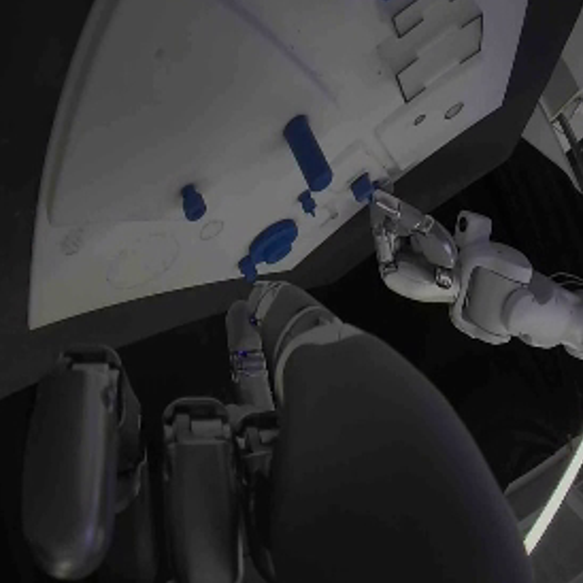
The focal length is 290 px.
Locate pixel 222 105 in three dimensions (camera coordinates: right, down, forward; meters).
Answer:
(-0.033, -0.073, 0.131)

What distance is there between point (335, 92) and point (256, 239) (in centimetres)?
15.4

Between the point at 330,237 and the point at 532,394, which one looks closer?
the point at 330,237

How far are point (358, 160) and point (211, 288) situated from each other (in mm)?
210

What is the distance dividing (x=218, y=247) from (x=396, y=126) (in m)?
0.19

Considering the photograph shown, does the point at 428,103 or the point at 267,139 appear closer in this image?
the point at 267,139

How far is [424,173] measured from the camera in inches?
16.52

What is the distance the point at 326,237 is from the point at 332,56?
288 mm

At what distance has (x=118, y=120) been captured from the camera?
10.2cm

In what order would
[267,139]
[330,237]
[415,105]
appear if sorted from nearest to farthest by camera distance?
[267,139] → [415,105] → [330,237]

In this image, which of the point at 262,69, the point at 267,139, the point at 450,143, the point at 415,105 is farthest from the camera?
the point at 450,143

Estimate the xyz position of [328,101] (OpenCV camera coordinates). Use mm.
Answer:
(21, -96, 168)

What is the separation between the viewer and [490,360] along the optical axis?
39.04 inches

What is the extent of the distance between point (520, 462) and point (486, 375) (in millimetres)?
452

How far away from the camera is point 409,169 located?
36.7 centimetres

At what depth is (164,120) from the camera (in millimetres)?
118

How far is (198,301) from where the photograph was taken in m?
0.37

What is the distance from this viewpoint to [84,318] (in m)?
0.22

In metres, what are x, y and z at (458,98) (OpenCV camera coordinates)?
(0.157, -0.161, 0.239)

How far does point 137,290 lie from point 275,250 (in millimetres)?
146

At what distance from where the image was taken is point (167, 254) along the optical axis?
0.23 metres

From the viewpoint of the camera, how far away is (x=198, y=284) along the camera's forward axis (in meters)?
0.32

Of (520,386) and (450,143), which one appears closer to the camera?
(450,143)
